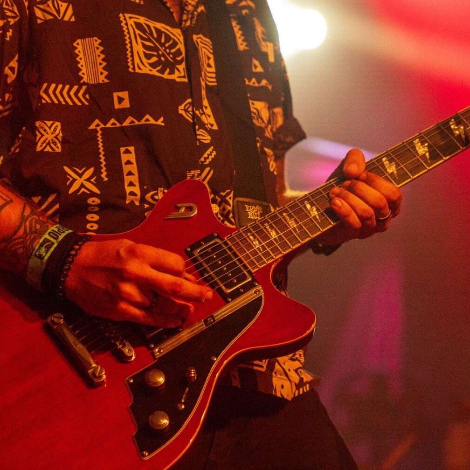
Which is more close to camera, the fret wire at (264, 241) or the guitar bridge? The guitar bridge.
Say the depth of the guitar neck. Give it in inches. 33.9 inches.
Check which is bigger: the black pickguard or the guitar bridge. The black pickguard.
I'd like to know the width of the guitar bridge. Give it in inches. 0.6 inches.
